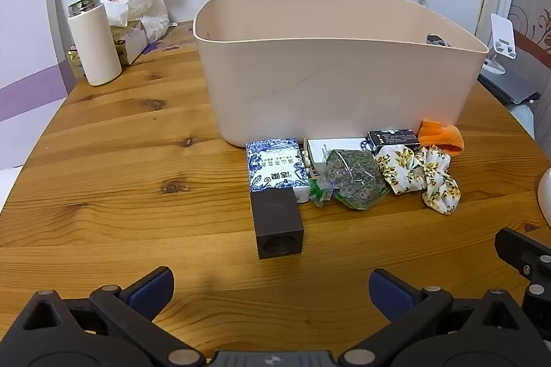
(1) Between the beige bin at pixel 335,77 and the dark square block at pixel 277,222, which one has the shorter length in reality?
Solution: dark square block
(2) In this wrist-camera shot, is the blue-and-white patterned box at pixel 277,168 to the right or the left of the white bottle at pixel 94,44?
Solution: right
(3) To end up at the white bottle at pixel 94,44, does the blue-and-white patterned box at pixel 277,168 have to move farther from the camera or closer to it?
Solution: farther
